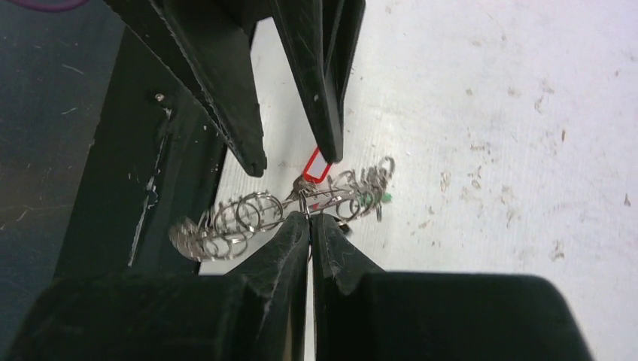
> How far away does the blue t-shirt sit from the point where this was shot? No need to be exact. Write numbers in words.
not in the image
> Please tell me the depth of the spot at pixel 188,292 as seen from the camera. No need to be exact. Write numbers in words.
thirty-three millimetres
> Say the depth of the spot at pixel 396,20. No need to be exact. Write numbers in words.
three hundred fifty-nine millimetres
